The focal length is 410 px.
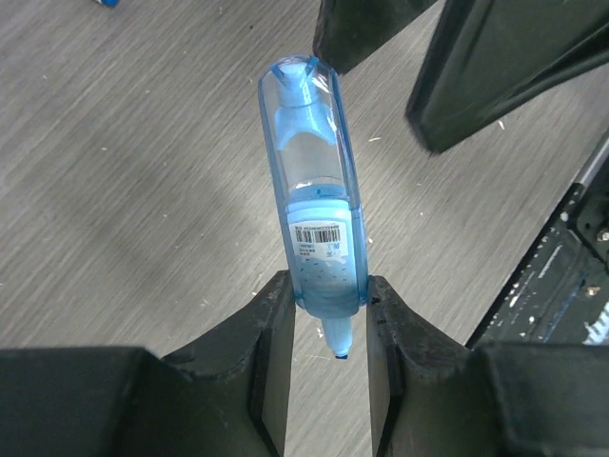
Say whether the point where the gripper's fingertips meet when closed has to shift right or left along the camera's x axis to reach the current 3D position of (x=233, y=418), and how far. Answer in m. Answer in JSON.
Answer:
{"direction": "left", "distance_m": 0.018}

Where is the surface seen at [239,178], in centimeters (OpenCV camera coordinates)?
(-4.3, -3.4, 28.1)

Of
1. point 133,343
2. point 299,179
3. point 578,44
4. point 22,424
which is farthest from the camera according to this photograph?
point 133,343

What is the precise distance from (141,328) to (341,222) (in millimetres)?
199

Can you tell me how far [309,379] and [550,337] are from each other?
0.235 meters

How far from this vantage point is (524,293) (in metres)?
0.357

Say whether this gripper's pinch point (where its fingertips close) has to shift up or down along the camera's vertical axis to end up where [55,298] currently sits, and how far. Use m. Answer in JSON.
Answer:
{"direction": "down", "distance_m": 0.023}

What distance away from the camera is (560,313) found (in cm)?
36.7

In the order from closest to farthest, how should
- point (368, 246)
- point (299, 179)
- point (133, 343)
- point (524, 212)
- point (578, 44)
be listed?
point (578, 44), point (299, 179), point (133, 343), point (368, 246), point (524, 212)

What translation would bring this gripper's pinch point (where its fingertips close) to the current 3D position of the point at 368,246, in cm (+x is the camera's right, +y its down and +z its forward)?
(4.1, -0.5, 16.2)

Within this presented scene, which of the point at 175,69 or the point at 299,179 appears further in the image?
the point at 175,69

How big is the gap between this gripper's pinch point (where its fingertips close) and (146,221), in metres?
0.161

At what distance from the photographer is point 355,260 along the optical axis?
0.125 metres

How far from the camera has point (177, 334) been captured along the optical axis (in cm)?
27.4

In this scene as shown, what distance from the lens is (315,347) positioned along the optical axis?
302mm

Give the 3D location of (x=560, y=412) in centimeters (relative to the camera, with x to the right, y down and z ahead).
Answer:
(2.0, 1.4, 3.0)

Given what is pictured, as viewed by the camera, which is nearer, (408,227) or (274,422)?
(274,422)

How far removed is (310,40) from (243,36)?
0.048 meters

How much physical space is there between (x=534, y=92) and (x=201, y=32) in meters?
0.240

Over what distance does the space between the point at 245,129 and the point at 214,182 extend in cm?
4.2

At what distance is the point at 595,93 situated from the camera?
37.3 cm

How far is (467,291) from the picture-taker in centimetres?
33.9

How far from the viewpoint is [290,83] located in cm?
9.9

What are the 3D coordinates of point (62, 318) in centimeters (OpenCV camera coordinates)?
(-14.4, 5.4, 25.5)

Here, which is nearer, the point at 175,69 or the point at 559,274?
the point at 175,69

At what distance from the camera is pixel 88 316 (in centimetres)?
25.9

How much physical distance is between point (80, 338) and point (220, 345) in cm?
21.7
